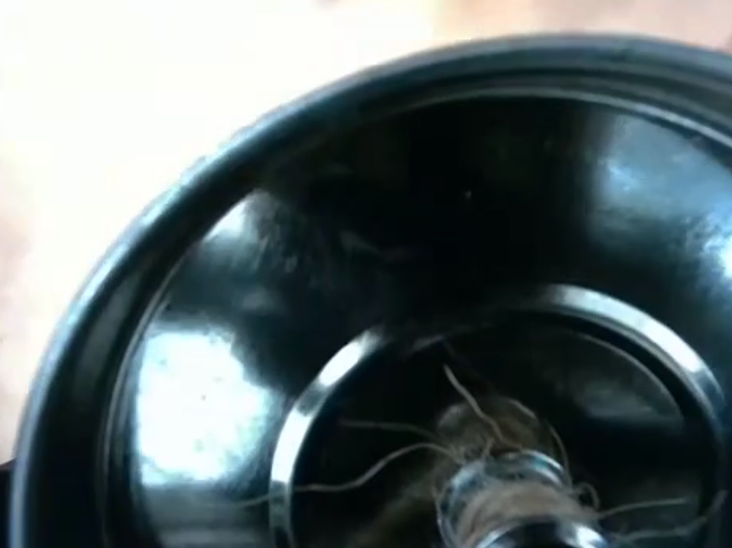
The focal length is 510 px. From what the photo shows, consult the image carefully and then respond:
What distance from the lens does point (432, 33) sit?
0.199 metres

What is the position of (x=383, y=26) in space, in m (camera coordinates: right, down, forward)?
(0.007, -0.097, 0.200)

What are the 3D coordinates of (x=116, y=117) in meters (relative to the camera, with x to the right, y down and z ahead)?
(-0.101, -0.064, 0.211)

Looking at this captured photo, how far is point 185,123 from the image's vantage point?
0.210 meters

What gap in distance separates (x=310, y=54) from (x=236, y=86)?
0.032 meters

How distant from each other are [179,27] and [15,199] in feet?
0.326

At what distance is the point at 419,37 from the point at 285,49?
0.053 meters

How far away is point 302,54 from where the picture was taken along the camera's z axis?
0.203 m

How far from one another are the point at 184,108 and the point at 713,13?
0.212 meters

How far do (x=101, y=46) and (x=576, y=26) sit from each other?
0.188 meters

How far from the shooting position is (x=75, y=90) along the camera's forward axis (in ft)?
0.691

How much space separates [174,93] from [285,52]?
4.8 cm

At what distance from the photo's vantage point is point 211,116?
209 millimetres

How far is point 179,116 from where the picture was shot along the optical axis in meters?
0.210

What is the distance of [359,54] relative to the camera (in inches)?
7.96

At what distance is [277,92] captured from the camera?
0.677 ft

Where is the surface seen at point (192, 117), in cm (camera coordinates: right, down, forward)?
(-7.0, -6.3, 21.0)

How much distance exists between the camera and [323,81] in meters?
0.205

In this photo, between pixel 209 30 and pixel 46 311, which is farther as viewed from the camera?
pixel 46 311
